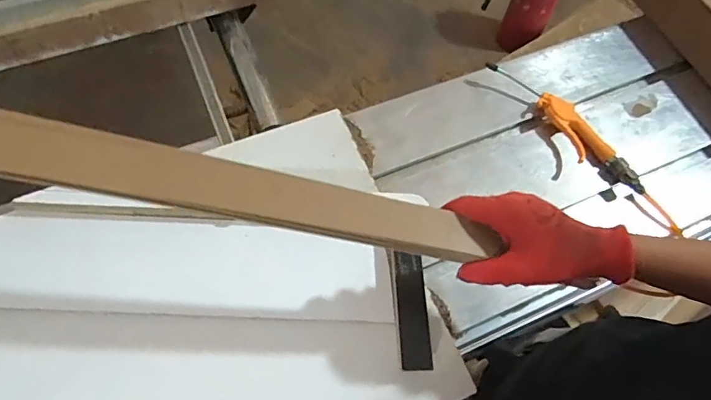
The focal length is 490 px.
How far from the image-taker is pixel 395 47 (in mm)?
1791

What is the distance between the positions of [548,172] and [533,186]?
3.1 cm

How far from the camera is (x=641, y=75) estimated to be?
780 millimetres

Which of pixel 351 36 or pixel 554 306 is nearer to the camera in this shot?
pixel 554 306

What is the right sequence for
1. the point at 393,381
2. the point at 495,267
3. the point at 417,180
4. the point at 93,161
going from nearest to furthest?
the point at 93,161, the point at 495,267, the point at 393,381, the point at 417,180

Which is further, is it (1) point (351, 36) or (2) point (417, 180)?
(1) point (351, 36)

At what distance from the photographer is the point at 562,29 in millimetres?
1616

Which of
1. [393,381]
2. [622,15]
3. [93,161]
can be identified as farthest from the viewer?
[622,15]

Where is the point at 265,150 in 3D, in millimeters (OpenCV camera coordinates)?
(-127, -71, 698)

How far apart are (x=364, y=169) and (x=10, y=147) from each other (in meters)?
0.41

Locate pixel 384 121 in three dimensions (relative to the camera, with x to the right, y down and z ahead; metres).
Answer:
(0.044, -0.118, 0.727)

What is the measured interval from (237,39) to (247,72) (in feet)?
0.28

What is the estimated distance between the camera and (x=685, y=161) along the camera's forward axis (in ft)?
2.37

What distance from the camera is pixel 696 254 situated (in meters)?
0.42

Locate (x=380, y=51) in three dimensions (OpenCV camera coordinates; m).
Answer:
(0.096, -0.552, 1.807)

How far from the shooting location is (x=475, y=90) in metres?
0.76

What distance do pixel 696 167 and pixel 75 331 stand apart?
86.7cm

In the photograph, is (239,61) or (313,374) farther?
(239,61)

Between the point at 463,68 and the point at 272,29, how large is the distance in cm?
72.3

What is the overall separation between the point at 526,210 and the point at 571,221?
0.130 feet

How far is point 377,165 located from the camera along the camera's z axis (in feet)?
2.32

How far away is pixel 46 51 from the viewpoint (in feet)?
2.47

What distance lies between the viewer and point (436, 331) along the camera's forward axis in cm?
59.4
